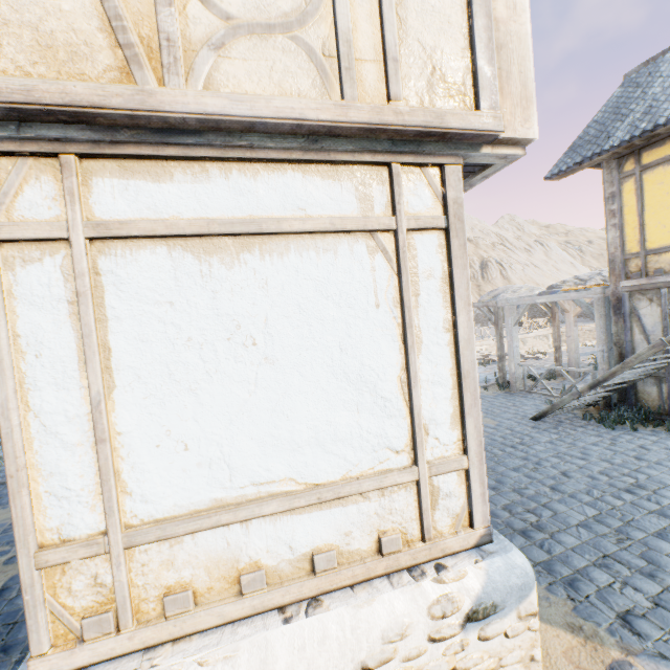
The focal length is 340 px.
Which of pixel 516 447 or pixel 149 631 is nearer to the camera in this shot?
pixel 149 631

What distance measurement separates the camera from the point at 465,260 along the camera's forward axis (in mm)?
2500

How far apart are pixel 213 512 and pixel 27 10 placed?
285 cm

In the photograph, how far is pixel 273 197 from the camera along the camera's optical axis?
7.13 feet

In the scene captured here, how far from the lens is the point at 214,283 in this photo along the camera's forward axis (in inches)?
82.2

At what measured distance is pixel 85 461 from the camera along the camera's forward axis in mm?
1925

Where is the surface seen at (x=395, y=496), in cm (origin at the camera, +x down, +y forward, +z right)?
(117, 242, 44)

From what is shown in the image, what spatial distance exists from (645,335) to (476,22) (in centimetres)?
793

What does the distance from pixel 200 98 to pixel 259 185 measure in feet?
1.72

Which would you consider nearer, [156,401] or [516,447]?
[156,401]

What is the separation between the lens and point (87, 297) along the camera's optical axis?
188 centimetres

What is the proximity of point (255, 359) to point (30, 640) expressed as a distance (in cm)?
193

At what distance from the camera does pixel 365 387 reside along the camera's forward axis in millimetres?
2354

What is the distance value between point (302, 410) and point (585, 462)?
19.6 feet

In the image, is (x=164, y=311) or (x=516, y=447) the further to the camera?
(x=516, y=447)

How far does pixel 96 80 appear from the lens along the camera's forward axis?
1743mm

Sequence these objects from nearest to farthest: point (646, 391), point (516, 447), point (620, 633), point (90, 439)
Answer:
point (90, 439) → point (620, 633) → point (516, 447) → point (646, 391)

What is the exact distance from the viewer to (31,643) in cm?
184

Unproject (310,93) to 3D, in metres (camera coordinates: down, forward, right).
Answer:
(-1.46, 2.03, -0.15)

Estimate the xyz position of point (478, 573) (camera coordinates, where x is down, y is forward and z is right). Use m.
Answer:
(1.67, 2.35, 1.01)

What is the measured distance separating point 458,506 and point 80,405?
264cm

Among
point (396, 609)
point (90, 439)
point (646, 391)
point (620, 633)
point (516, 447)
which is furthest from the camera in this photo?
point (646, 391)

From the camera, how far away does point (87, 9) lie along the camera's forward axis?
5.67 feet
